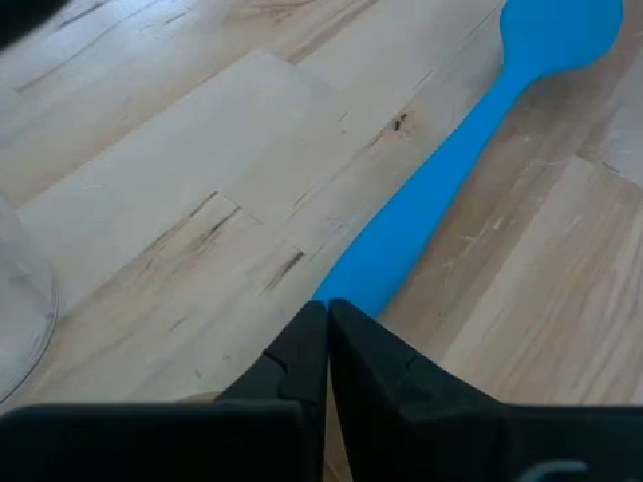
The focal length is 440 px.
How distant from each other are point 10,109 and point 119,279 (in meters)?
0.093

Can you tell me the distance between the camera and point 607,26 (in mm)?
174

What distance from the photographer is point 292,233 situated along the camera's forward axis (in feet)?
0.451

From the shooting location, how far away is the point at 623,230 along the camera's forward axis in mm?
149

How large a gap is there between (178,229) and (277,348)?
7.3 centimetres

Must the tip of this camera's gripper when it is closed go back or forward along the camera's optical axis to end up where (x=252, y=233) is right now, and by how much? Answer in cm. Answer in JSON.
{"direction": "forward", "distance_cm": 2.6}

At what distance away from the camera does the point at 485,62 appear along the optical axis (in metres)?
0.195

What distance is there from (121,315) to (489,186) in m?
0.127

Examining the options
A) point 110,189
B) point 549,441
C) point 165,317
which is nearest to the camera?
point 549,441

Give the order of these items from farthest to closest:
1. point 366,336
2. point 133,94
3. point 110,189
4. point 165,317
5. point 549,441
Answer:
point 133,94
point 110,189
point 165,317
point 366,336
point 549,441

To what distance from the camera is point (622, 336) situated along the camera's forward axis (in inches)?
5.04

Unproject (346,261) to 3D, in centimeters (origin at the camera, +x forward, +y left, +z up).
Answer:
(12.6, -0.7, -0.6)

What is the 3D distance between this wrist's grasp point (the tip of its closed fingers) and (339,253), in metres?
0.030

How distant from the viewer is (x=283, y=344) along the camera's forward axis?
0.079m

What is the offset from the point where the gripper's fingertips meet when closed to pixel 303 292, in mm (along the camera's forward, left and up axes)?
(17, 7, 5)

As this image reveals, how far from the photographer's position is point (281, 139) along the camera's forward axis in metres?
0.160

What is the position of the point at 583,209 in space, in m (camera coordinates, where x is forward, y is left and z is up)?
(0.153, -0.088, 0.011)

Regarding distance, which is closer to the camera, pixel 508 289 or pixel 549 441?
pixel 549 441

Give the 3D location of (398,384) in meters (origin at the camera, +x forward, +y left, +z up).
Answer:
(0.065, -0.011, -0.021)

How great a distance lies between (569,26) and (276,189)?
130 mm

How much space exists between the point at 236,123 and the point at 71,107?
6.5 centimetres

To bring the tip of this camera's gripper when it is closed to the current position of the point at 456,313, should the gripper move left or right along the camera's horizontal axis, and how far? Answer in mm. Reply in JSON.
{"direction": "right", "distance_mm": 36}

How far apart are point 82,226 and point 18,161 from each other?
0.041 m

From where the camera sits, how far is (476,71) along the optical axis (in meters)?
0.191

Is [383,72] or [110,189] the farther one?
[383,72]

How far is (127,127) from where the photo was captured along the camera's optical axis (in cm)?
15.7

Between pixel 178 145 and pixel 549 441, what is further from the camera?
pixel 178 145
